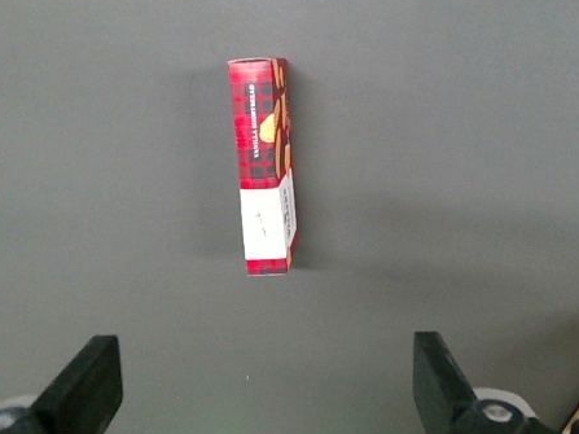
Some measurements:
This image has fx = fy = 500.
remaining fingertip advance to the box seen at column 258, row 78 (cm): 32
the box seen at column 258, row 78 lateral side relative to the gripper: left
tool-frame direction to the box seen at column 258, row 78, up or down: up
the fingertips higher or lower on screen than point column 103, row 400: higher
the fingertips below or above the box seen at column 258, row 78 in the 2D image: below
